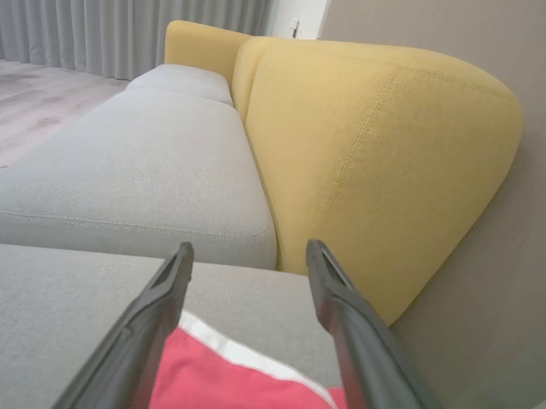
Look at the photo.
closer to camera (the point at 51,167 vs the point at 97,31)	point at 51,167
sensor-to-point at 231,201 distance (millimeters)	575
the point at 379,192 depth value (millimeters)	459
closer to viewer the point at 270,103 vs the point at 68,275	point at 68,275
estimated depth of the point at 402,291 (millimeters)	584
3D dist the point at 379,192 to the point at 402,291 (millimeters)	253
